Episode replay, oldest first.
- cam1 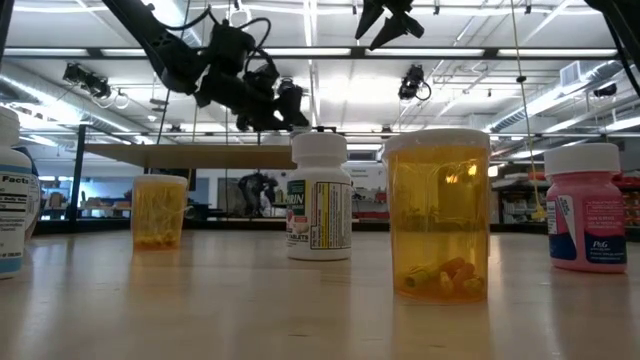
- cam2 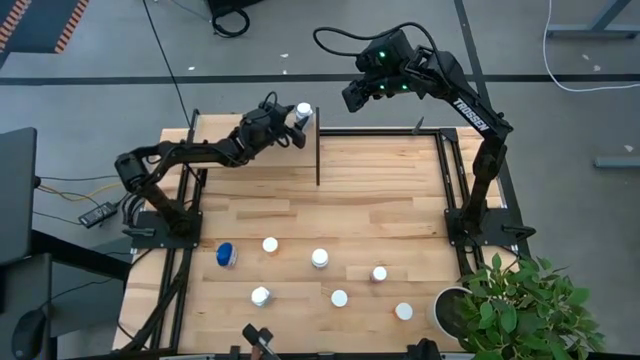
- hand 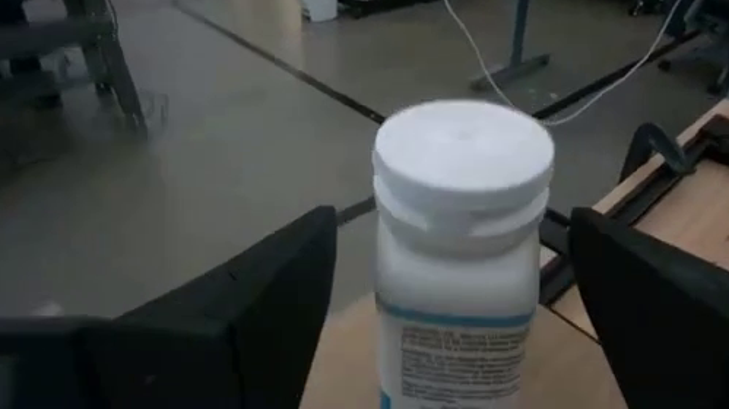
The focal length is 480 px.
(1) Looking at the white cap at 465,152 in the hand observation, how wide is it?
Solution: Probably around 3.5cm.
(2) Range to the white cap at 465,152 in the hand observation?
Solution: 9.3cm or so.
